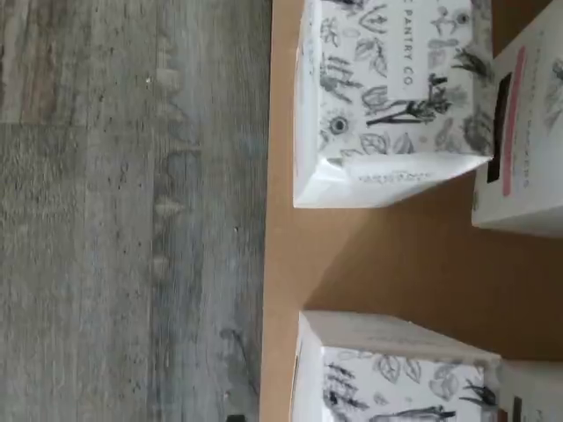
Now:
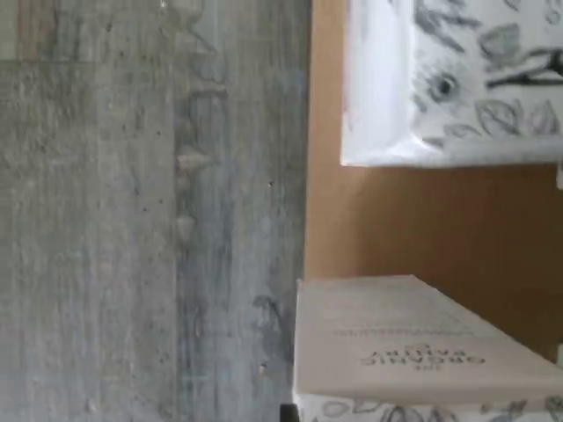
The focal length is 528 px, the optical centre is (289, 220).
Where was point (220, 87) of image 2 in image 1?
[195, 147]
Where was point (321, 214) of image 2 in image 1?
[277, 249]
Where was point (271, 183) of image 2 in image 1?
[237, 227]
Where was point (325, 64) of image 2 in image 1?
[279, 127]
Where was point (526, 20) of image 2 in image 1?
[391, 83]
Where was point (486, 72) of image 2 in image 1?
[365, 115]
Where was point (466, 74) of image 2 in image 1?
[353, 117]
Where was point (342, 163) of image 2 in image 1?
[294, 206]
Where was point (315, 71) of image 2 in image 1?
[272, 133]
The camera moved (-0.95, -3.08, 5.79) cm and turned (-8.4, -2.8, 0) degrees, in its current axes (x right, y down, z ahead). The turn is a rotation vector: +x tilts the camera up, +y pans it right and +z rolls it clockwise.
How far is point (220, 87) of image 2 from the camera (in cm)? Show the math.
Same point in image 1: (195, 147)
Lens distortion: small
Without the rotation = (195, 147) rotated by (8.4, 2.8, 0) degrees = (219, 67)
Disparity in y = 67 - 87 = -20 px
Pixels from centre = 67 - 220 = -153 px
Depth = (focal length · move down - pixels from centre · move ahead) / disparity = (528 · (-3.08) - (-153) · 5.79) / (-20) = (-1626.24 - (-885.87)) / (-20) = -740.37 / (-20) = 37.0 cm
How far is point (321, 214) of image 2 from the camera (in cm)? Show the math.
Same point in image 1: (277, 249)
Lens distortion: small
Without the rotation = (277, 249) rotated by (8.4, 2.8, 0) degrees = (303, 171)
Disparity in y = 171 - 214 = -43 px
Pixels from centre = 171 - 220 = -49 px
Depth = (focal length · move down - pixels from centre · move ahead) / disparity = (528 · (-3.08) - (-49) · 5.79) / (-43) = (-1626.24 - (-283.71)) / (-43) = -1342.53 / (-43) = 31.2 cm
